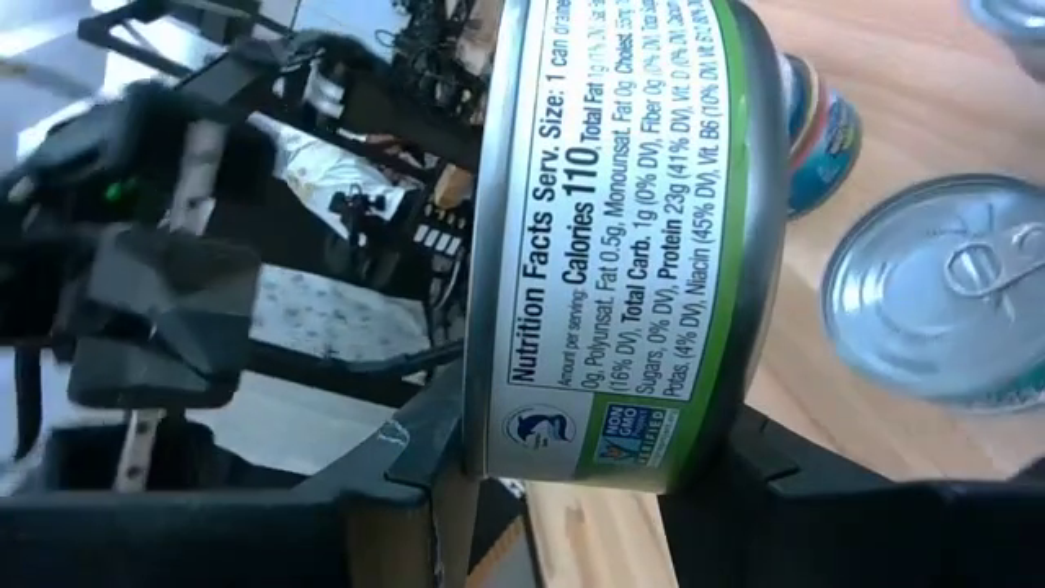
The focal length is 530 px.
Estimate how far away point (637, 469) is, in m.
0.075
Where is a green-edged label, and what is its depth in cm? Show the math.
Location: (613, 245)
Opposite edges: (509, 228), (742, 250)
Span in pixels = sqrt((742 - 509)^2 + (250 - 228)^2) = 234 px
True span ≈ 2.7 cm
Distance from the camera = focal length * true span / span in pixels = 530 * 2.7 / 234 = 6.1 cm
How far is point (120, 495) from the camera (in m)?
0.035
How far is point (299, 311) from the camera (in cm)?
349.6
